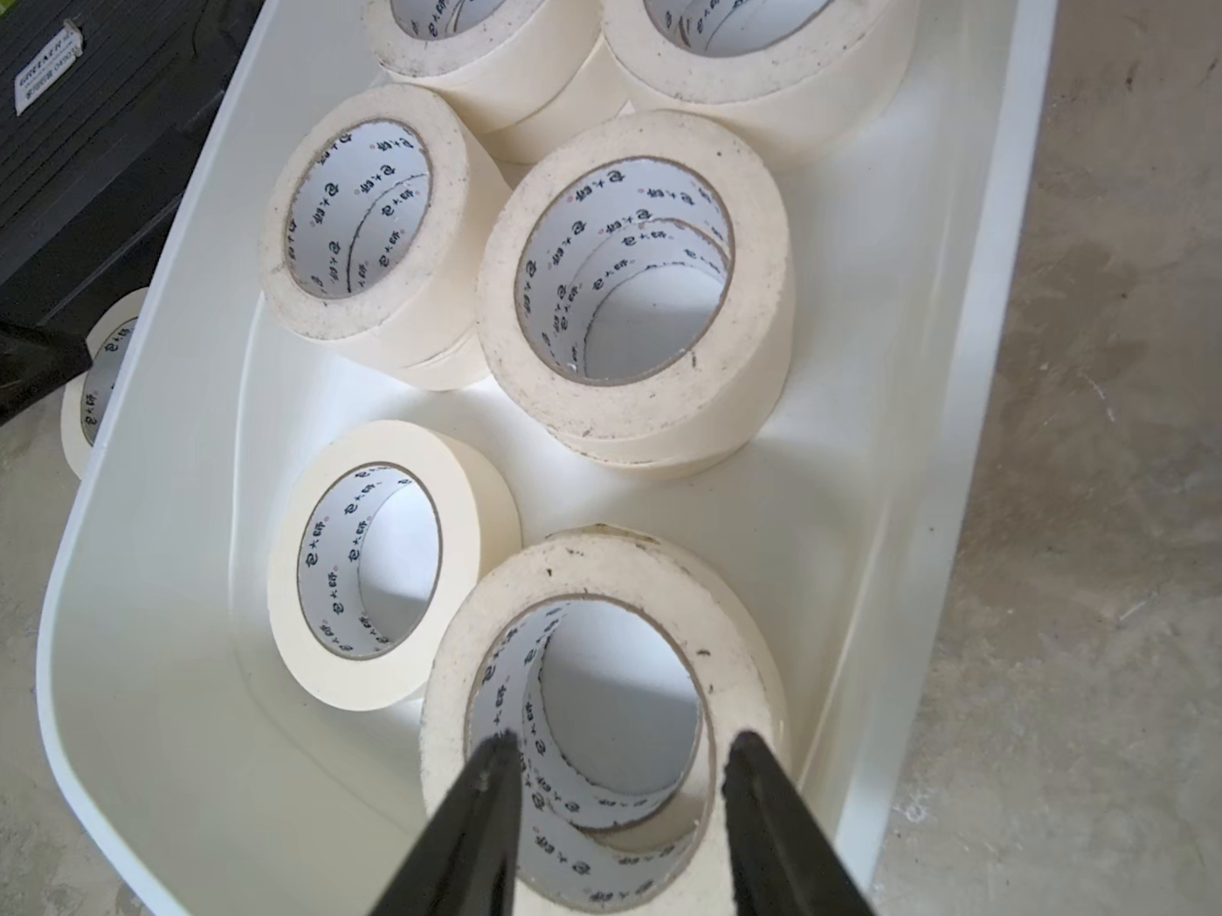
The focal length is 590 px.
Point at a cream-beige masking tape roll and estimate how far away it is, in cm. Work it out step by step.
Position in the image: (359, 650)
Edges: (295, 678), (459, 441)
Apparent size = sqrt((459 - 295)^2 + (678 - 441)^2) = 288 px
True size ≈ 12.1 cm
Depth = focal length * true size / apparent size = 590 * 12.1 / 288 = 24.8 cm
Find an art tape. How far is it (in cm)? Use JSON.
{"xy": [388, 196], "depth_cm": 30.8}
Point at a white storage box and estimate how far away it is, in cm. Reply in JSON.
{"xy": [243, 795], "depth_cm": 24.4}
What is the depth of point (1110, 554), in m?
0.202
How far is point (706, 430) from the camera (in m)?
0.201
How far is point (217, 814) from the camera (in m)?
0.232
